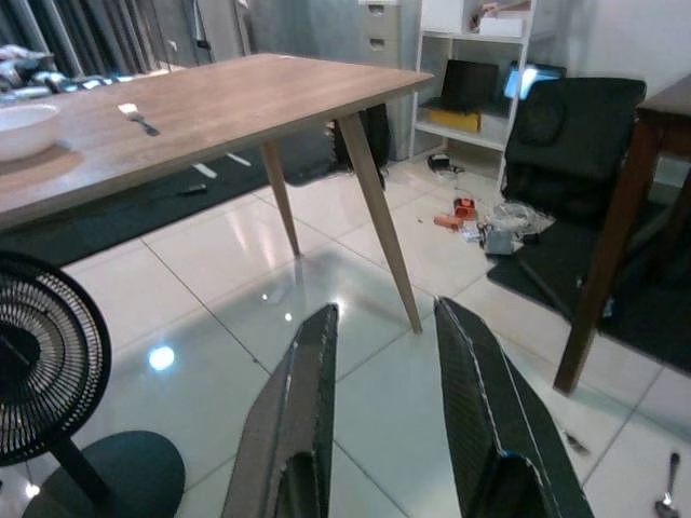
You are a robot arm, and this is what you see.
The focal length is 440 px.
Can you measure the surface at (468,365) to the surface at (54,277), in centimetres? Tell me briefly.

Around 76.5 centimeters.

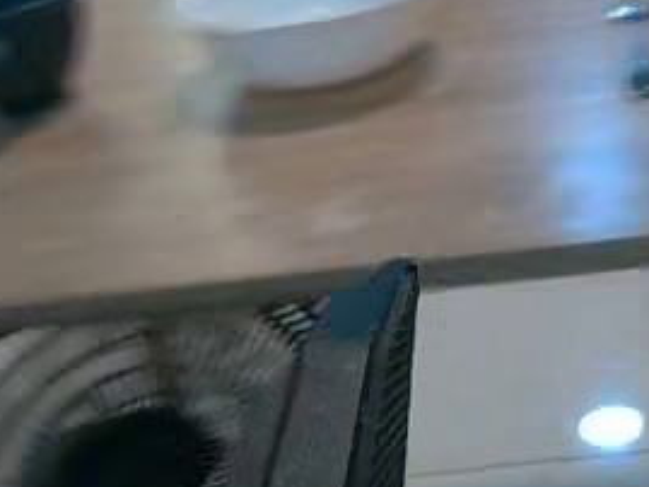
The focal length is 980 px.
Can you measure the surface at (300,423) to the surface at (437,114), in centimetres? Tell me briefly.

Around 38.7 centimeters.

